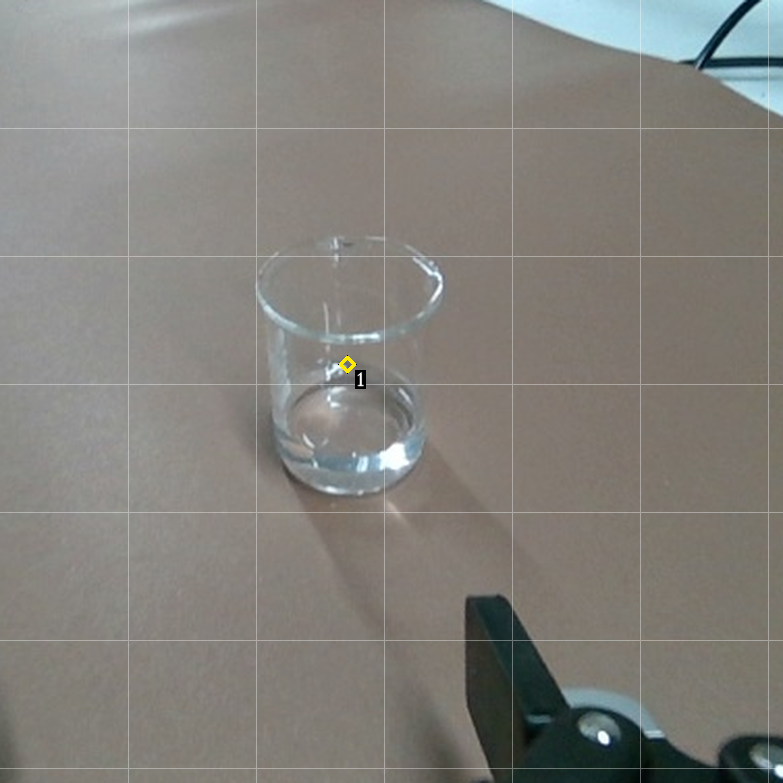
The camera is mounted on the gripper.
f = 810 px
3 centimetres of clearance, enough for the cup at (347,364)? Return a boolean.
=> False
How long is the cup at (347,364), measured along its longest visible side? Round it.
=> ~8 centimetres
